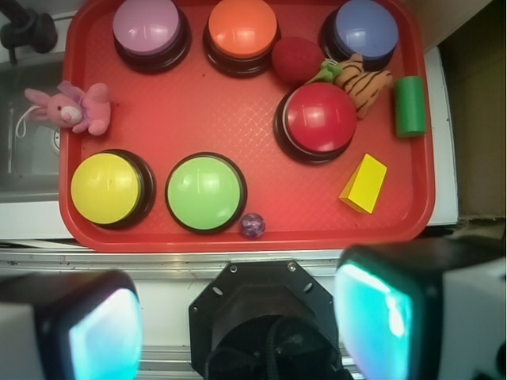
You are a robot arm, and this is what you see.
In this image, the depth of the yellow button at (108, 188) is roughly 0.258 m.
From the image, the width of the yellow wedge block at (364, 184) is estimated at 0.034 m.
Side to side, the width of the light green button at (206, 191) is about 0.082 m.
Measured end to end, the green cylinder at (409, 106) is approximately 0.066 m.
The camera is separated from the yellow wedge block at (364, 184) by 0.274 m.
